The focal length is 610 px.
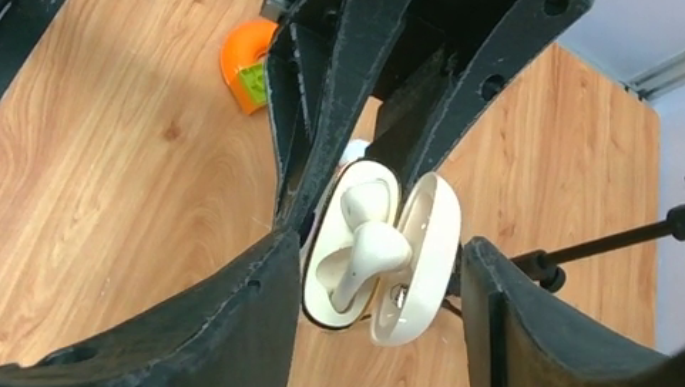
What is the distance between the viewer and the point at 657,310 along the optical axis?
716 mm

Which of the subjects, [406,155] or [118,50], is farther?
[118,50]

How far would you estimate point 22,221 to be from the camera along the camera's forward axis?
17.50 inches

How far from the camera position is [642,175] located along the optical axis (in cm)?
77.5

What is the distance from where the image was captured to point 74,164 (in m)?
0.47

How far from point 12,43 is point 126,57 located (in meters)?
0.08

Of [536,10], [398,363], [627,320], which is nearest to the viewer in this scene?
[536,10]

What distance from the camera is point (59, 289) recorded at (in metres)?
0.44

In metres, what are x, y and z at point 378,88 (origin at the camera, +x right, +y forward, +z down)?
(0.014, 0.231, -0.040)

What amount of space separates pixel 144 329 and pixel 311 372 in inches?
16.92

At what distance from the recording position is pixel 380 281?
180 millimetres

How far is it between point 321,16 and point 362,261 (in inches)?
3.43

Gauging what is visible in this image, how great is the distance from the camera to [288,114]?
0.21 metres

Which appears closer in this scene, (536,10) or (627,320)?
(536,10)

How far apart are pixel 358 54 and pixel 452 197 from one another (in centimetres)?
5.1

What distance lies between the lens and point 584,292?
671 mm

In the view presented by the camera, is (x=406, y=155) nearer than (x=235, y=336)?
No

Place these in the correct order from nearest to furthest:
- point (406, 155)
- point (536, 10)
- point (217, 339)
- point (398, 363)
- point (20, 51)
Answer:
point (217, 339), point (536, 10), point (406, 155), point (20, 51), point (398, 363)

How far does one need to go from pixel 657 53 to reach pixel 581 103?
177mm

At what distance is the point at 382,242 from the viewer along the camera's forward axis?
0.563 ft

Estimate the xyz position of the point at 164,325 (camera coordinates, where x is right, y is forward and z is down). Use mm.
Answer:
(-26, 95, 20)

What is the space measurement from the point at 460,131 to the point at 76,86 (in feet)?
1.25

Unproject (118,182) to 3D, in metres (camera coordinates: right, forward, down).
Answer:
(-0.167, 0.481, -0.009)
